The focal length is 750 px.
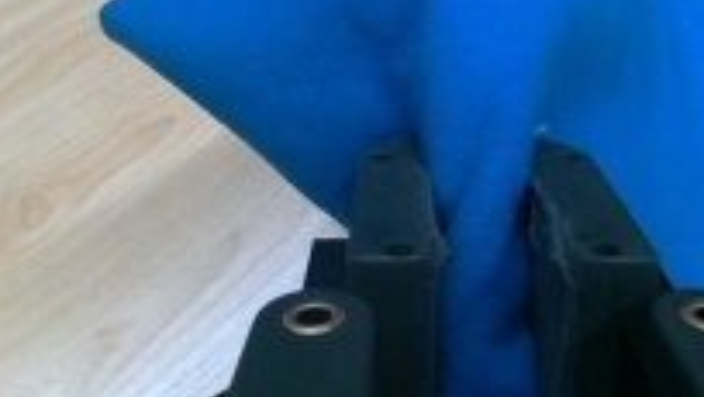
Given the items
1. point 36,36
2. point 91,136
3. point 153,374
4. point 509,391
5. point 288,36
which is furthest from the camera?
point 36,36

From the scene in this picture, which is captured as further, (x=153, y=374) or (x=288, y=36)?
(x=153, y=374)

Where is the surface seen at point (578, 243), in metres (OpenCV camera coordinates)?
(0.024, 0.005, 0.078)

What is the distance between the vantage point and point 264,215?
26.1cm

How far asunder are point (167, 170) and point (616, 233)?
8.50 inches

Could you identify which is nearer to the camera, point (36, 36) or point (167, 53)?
point (167, 53)

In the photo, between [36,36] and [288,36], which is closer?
[288,36]

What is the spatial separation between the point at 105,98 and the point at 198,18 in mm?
190

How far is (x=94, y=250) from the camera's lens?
258 mm

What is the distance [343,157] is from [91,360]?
0.156 meters

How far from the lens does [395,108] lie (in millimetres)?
111

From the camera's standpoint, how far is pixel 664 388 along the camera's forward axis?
6.6 centimetres

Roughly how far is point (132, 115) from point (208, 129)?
0.031 m

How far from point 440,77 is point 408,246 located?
0.096 feet

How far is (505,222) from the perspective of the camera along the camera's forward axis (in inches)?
3.72

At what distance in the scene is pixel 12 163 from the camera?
0.279 m

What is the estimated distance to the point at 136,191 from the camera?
269mm

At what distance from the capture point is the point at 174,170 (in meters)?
0.273

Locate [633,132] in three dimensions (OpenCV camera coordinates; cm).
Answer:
(4.7, -1.1, 12.2)

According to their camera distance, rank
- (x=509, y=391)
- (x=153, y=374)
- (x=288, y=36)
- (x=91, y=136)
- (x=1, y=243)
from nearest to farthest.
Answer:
(x=509, y=391) < (x=288, y=36) < (x=153, y=374) < (x=1, y=243) < (x=91, y=136)

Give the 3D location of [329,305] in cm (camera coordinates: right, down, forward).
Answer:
(-0.2, 1.0, 7.2)

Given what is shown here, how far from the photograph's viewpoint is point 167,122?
285mm
